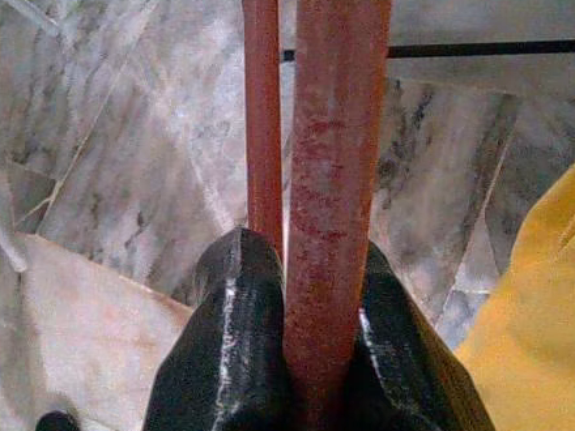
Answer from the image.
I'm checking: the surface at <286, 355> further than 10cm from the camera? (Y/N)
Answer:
N.
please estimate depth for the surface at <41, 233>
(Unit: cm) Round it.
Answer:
Roughly 79cm.
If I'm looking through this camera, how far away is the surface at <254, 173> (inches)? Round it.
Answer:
Roughly 5in.
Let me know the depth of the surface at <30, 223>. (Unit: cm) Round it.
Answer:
Roughly 79cm.
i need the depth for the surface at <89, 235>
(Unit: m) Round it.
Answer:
Roughly 0.78m.
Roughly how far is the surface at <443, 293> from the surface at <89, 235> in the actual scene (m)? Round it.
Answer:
Roughly 0.52m.
